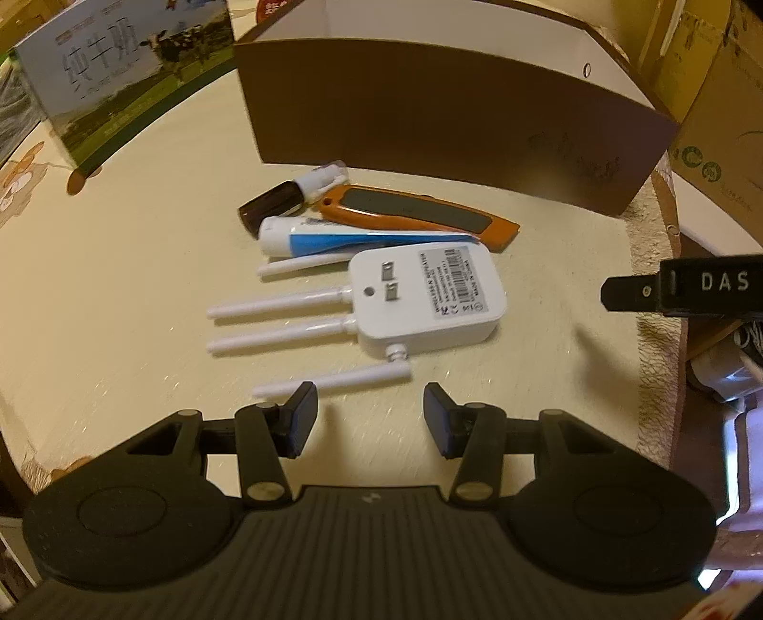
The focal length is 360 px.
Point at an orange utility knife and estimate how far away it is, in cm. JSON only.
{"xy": [353, 205], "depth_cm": 24.6}
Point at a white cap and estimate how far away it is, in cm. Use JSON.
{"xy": [314, 183], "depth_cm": 25.9}
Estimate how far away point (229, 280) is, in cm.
24.0
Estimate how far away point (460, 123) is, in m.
0.232
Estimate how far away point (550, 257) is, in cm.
25.1
